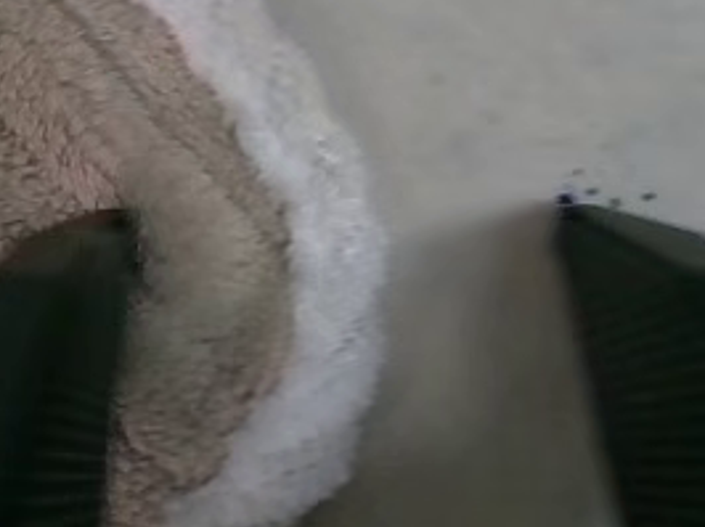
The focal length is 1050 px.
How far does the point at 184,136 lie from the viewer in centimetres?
10.0

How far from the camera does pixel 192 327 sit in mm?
97

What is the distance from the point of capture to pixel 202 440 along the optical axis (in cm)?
9.5

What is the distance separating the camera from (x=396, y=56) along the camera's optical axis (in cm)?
10.8

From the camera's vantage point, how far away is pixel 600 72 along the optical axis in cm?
11.3

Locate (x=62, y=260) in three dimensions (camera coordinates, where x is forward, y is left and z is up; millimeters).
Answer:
(77, 22, 0)

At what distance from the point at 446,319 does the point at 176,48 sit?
38 millimetres

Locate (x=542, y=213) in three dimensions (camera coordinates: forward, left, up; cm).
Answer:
(11.0, -1.9, 0.5)

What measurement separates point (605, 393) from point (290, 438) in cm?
2.8

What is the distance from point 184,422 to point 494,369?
0.030 meters

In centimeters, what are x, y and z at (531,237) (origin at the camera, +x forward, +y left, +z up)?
(10.9, -1.8, 0.3)

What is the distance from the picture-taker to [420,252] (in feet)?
0.348

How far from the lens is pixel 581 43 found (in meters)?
0.113

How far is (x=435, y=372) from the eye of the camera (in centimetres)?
10.3

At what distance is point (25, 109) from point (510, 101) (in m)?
0.050

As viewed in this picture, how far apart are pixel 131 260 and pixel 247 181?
0.054 ft

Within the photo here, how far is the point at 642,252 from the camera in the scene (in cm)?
9.1
